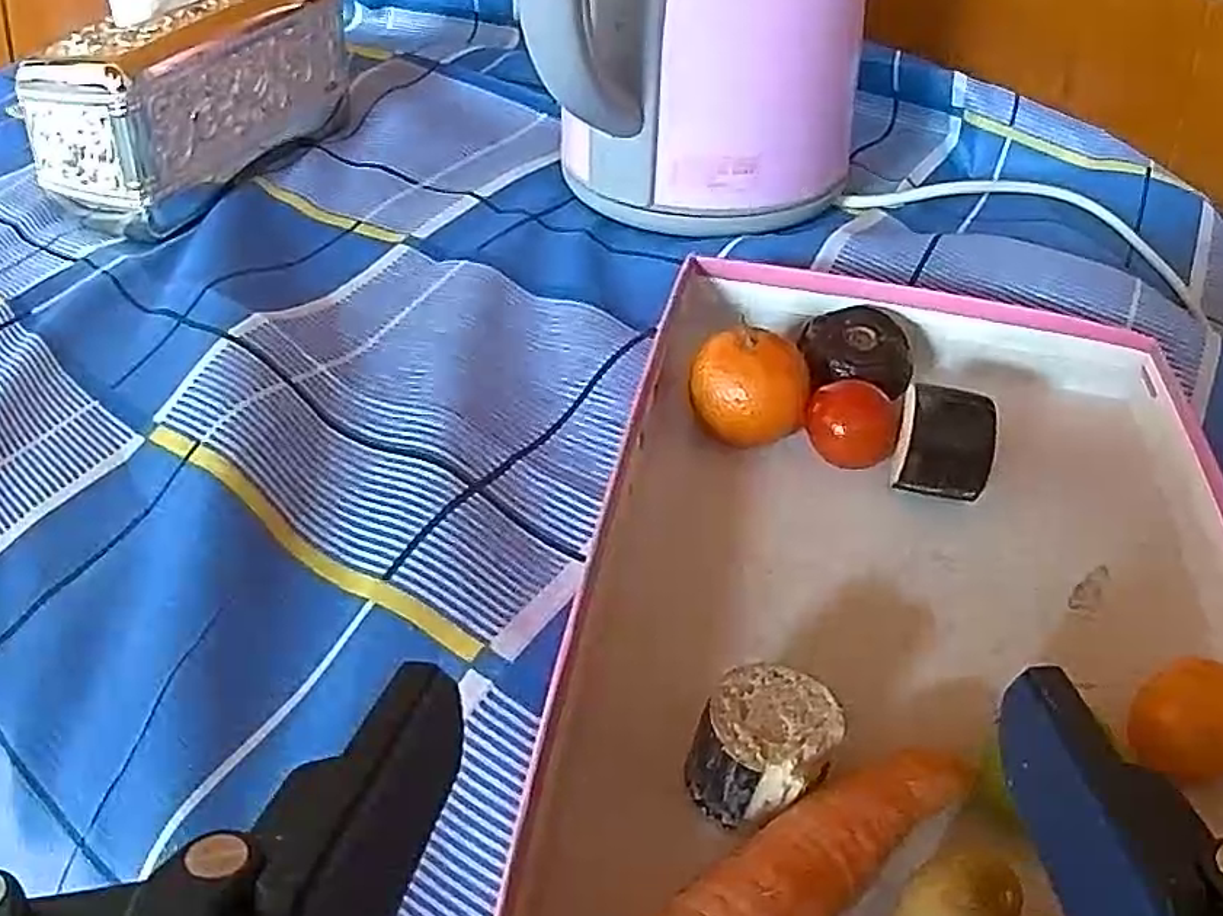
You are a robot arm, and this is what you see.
### Would recording the width of the silver tissue box at (141,119) in place of the width of the red tomato at (852,422) underestimate or overestimate the true width of the red tomato at (852,422)?
overestimate

### Would the silver tissue box at (141,119) have to move leftward in the picture to reach its centre?
no

### A case fits the silver tissue box at (141,119) snugly. Would there be room to spare if the red tomato at (852,422) were put in it instead?
yes

